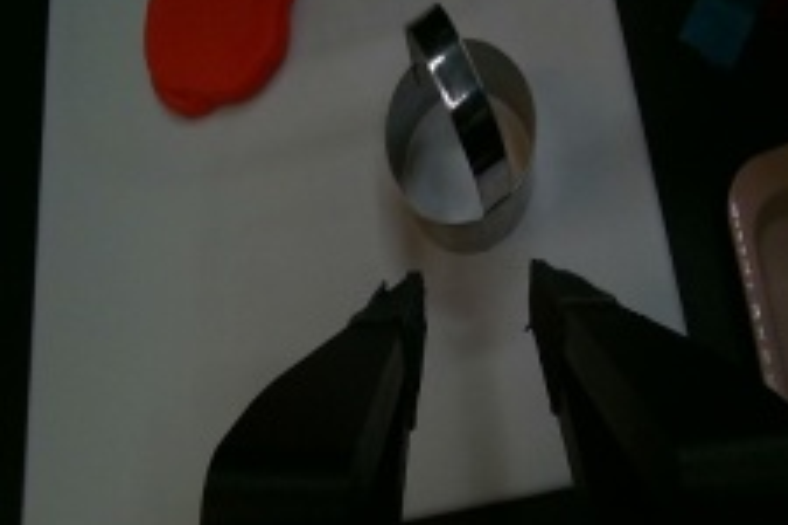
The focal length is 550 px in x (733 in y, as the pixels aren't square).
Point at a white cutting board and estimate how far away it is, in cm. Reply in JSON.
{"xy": [183, 267], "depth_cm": 23.6}
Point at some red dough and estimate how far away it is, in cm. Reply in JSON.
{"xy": [215, 29], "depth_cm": 25.1}
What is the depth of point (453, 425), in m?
0.210
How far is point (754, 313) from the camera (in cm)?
20.4
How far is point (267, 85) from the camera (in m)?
0.250
